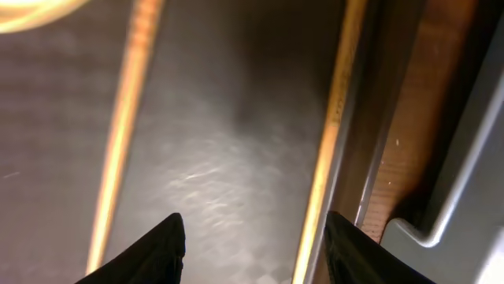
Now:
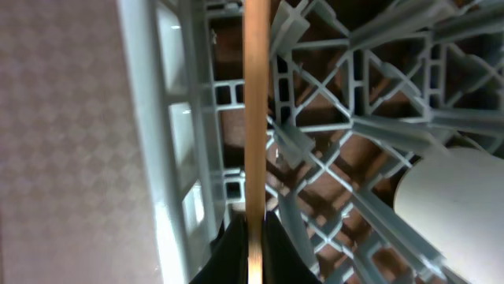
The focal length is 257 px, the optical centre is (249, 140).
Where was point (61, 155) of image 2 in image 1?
[225, 120]
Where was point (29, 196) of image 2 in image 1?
[162, 165]
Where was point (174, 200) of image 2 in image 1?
moved
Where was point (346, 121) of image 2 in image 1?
out of view
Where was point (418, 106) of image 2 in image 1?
out of view
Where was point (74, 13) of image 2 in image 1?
out of view
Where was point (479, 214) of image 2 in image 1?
out of view
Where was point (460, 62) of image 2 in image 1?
out of view
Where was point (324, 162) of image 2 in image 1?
out of view
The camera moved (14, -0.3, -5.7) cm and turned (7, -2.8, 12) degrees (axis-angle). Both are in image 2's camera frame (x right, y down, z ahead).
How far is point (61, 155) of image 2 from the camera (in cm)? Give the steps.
In image 1: (225, 120)
Lens distortion: small
Corrected for the turn = (225, 120) rotated by (-7, 2.8, -12) degrees = (237, 155)
Disparity in x = 237 - 61 = 176 px
Pixels from centre = 237 - 249 = -12 px
Depth = (focal length * move right - pixels from centre * move ahead) / disparity = (257 * 14 - (-12) * (-5.7)) / 176 = (3598 - 68.4) / 176 = 3529.6 / 176 = 20.1 cm
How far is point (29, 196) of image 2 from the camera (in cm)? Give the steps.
In image 1: (162, 165)
Lens distortion: small
Corrected for the turn = (162, 165) rotated by (-7, 2.8, -12) degrees = (184, 213)
Disparity in x = 184 - 29 = 155 px
Pixels from centre = 184 - 249 = -65 px
Depth = (focal length * move right - pixels from centre * move ahead) / disparity = (257 * 14 - (-65) * (-5.7)) / 155 = (3598 - 370.5) / 155 = 3227.5 / 155 = 20.8 cm
